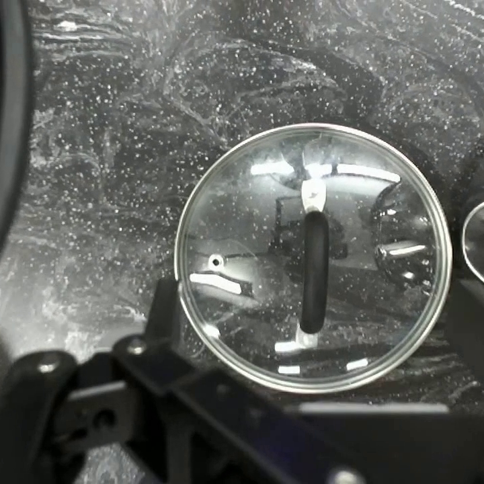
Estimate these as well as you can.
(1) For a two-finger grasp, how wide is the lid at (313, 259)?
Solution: 17cm
